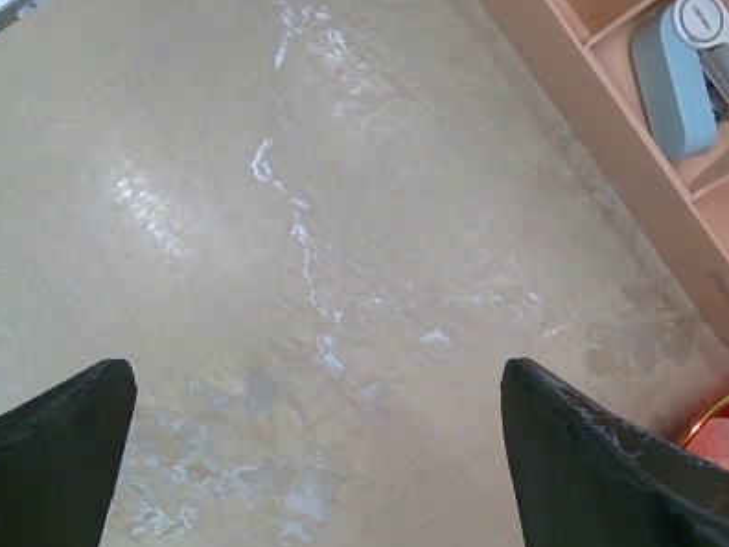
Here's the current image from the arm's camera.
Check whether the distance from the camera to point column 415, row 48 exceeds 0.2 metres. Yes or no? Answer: yes
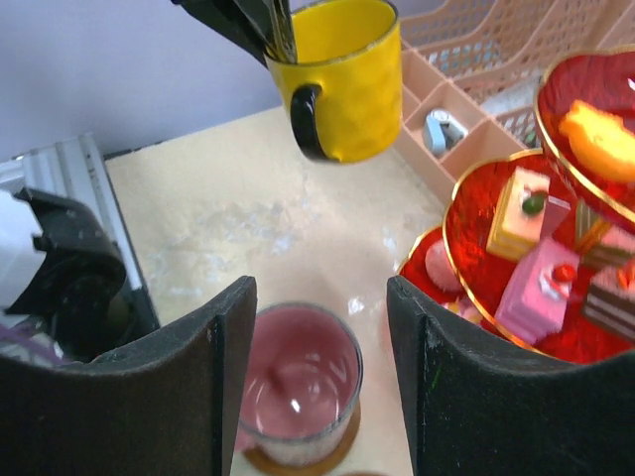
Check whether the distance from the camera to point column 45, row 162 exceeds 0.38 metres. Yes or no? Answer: yes
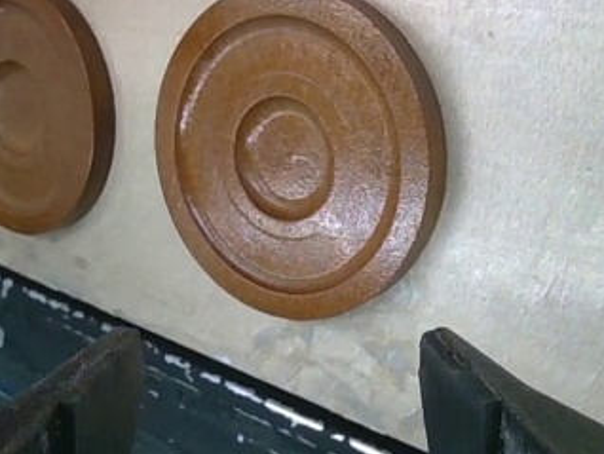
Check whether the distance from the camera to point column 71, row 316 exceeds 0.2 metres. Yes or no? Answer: yes
